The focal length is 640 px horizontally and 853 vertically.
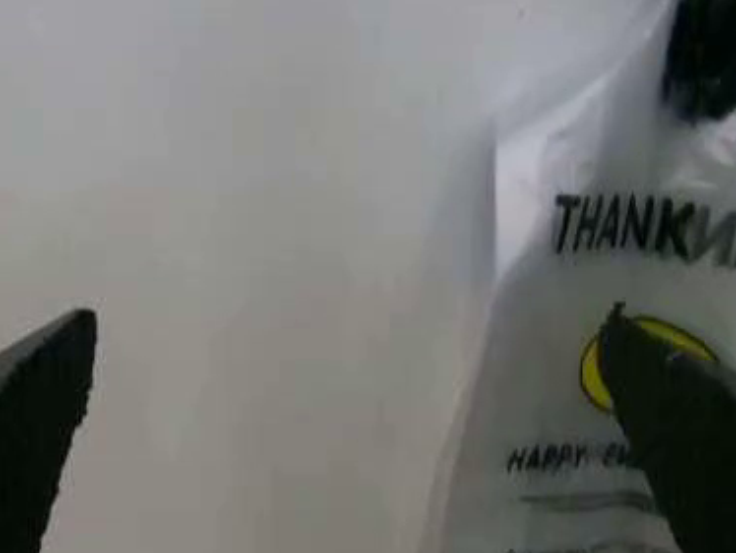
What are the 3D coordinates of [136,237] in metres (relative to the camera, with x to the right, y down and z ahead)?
(-0.185, -0.024, 0.496)

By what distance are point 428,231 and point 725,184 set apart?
20.3cm

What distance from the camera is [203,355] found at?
0.520m

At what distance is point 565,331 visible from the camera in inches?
18.38

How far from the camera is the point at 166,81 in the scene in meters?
0.471

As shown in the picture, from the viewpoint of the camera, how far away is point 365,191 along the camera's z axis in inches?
19.59

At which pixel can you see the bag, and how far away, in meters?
[561,319], 0.460 meters

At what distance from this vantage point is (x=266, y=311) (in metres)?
0.514

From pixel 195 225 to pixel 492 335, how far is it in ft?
0.769

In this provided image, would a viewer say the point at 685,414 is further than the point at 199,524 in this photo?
No

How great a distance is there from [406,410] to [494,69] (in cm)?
21.1

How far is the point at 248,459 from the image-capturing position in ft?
1.780

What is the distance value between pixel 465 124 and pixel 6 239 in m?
0.368

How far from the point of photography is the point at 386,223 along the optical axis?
0.504 meters

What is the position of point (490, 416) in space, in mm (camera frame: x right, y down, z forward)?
(83, 72, 448)

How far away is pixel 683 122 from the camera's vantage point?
47.4 centimetres

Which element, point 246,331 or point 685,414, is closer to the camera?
point 685,414

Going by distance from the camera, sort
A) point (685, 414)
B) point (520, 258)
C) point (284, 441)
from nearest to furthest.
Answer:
point (685, 414) < point (520, 258) < point (284, 441)
